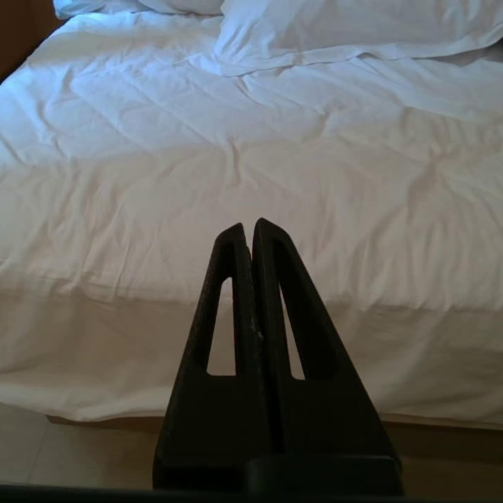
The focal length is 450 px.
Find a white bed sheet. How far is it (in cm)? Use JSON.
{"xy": [452, 175], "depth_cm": 67.2}
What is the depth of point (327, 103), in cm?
86.1
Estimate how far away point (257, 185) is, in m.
0.671
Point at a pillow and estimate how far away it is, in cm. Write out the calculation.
Pixel: (279, 32)
Endpoints: (219, 37), (501, 37)
Span in the image = 501 - 219 = 282 px
Physical span ≈ 61.5 cm
Depth = focal length × physical span / span in the image = 450 × 61.5 / 282 = 98.1 cm
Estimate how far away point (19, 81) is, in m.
0.953
